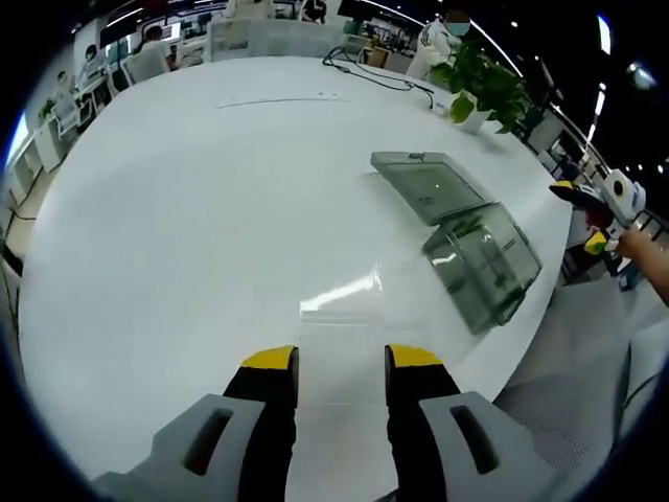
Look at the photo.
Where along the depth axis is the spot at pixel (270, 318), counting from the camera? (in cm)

About 15.3 cm from the camera.

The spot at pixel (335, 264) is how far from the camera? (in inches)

The depth is 7.5 in.

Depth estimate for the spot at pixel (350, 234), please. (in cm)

Estimated at 21.2 cm.

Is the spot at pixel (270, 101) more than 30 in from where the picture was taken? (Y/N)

N.

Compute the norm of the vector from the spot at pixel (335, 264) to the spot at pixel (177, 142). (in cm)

Looks like 29.3 cm.

